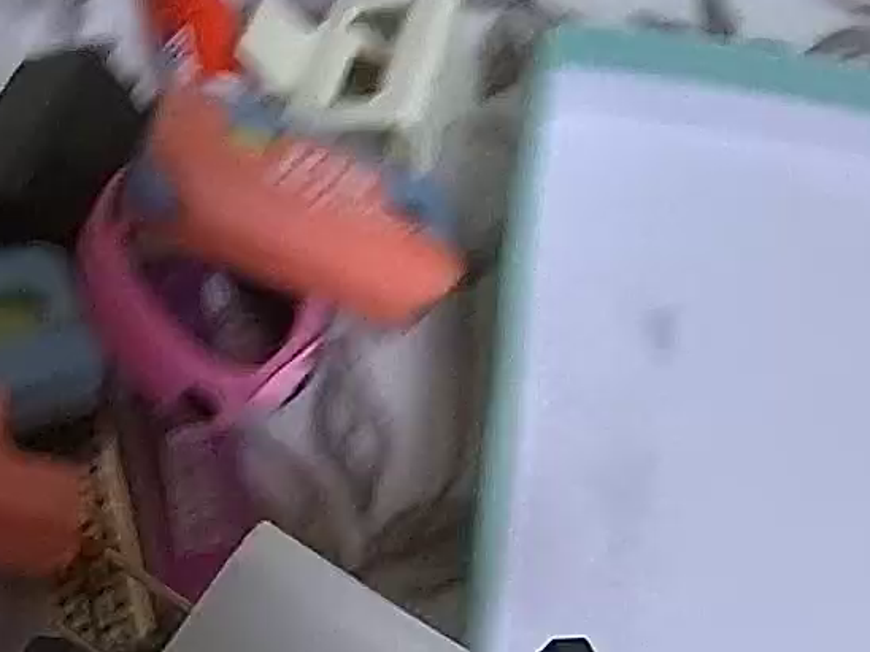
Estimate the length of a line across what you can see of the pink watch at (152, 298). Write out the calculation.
Real span ≈ 5.3 cm
Endpoints: (76, 249), (294, 391)
Span in the image = √((294 - 76)² + (391 - 249)²) = 260 px
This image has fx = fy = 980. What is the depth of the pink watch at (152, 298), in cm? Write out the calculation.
Depth = focal length · real span / span in the image = 980 · 5.3 / 260 = 20.0 cm
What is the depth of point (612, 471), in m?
0.19
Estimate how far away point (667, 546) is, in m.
0.19
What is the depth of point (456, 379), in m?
0.21
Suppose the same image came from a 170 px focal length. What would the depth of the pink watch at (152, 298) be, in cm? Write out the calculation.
Depth = focal length · real span / span in the image = 170 · 5.3 / 260 = 3.5 cm
